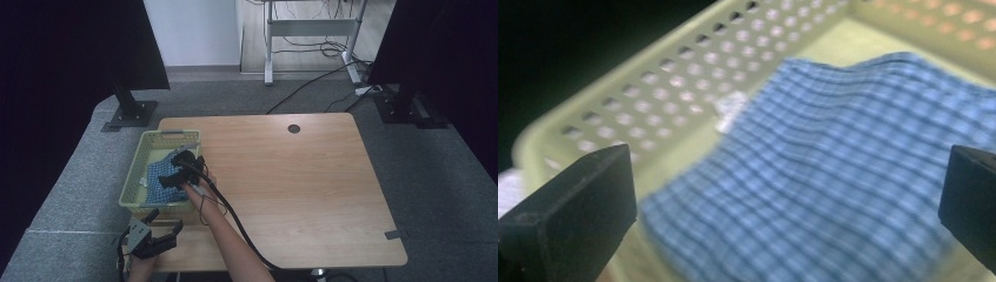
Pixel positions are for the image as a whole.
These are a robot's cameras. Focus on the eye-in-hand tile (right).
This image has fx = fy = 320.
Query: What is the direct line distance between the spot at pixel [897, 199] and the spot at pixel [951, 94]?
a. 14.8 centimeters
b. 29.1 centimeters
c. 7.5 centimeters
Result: c
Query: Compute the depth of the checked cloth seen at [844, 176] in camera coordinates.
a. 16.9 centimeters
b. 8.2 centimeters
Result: a
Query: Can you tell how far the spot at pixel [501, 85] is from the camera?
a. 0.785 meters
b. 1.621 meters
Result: a
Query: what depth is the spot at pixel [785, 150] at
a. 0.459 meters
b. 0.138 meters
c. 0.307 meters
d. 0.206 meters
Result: d
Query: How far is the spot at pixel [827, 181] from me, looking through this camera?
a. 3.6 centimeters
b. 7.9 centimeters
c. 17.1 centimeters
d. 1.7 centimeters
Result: c
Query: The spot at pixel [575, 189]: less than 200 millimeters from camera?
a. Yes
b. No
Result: a
